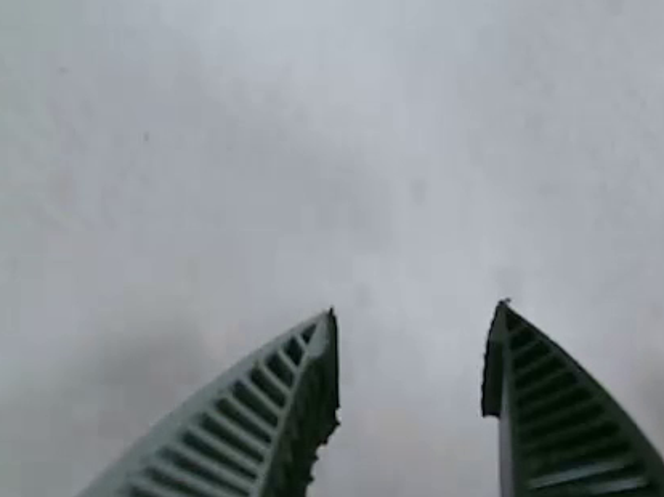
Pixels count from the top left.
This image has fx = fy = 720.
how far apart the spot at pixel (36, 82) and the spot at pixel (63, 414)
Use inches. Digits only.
2.7
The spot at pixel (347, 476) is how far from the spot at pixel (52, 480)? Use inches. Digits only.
2.4
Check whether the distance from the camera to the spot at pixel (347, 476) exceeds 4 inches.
yep
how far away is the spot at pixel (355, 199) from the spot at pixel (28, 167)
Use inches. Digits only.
2.7
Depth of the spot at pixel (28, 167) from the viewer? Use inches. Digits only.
6.1
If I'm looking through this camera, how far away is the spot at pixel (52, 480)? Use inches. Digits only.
6.1
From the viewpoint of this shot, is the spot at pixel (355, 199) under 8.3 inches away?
yep
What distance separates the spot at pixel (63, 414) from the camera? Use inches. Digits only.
6.1
